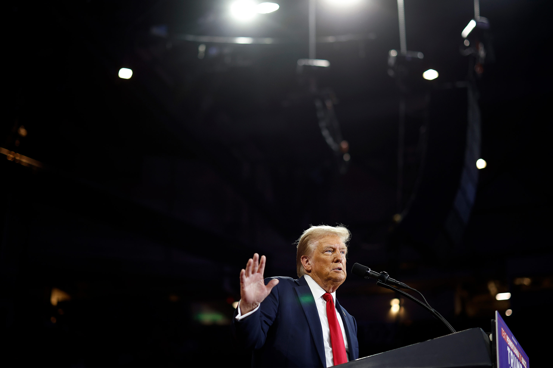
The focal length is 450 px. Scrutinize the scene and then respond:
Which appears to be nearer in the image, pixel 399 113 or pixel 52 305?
pixel 399 113

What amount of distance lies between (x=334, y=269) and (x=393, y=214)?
7.26 m

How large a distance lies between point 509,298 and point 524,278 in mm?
437

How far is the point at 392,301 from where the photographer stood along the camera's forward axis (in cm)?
904

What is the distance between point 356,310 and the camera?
9156mm

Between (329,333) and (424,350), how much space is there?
1.86 feet

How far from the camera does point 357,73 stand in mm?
6359

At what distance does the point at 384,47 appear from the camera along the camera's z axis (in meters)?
5.72

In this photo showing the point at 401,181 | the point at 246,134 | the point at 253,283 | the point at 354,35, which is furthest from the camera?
the point at 401,181

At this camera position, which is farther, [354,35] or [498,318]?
[354,35]

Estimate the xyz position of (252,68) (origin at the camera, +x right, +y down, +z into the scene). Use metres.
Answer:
(-0.32, -1.51, 5.91)

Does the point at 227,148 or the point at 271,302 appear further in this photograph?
the point at 227,148

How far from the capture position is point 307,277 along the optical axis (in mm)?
1876

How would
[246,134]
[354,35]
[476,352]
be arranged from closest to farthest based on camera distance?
[476,352] < [354,35] < [246,134]

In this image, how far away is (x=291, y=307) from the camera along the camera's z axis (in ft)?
5.72

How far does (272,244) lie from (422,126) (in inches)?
143

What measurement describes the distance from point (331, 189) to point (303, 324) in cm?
744

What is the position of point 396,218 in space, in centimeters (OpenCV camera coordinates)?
(156, 45, 592)

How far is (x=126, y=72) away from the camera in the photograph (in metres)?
4.30

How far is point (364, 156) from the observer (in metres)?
8.13

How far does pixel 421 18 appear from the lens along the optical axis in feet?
15.4

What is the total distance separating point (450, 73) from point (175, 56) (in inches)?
115

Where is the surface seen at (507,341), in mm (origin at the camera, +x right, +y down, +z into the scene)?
(644, 442, 1270)
